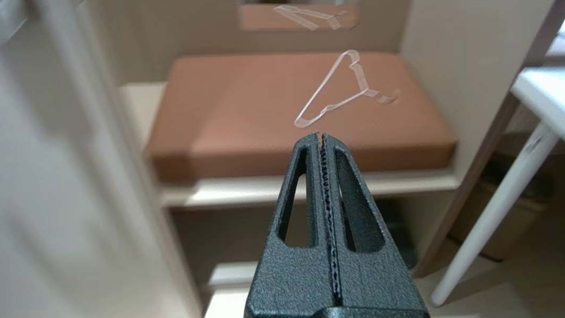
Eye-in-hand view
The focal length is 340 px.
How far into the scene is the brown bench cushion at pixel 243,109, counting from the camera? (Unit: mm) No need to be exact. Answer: 804
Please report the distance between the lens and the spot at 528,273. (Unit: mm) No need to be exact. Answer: 1033
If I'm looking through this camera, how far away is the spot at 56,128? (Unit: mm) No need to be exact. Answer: 466
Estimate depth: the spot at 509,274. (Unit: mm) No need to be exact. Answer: 1030
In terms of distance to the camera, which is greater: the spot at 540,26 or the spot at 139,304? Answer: spot at 139,304
